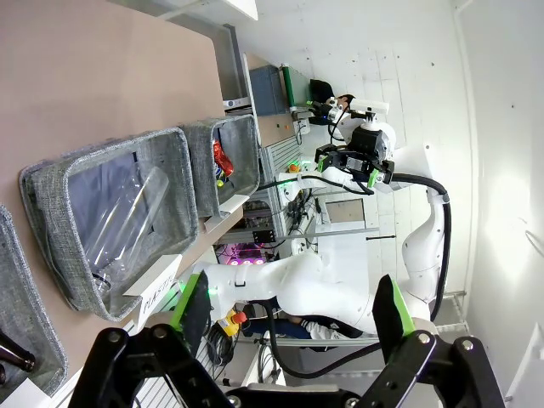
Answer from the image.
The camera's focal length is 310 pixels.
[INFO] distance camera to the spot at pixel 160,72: 633 mm
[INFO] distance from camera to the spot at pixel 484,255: 3240 mm
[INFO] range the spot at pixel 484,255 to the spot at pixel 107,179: 4115 mm
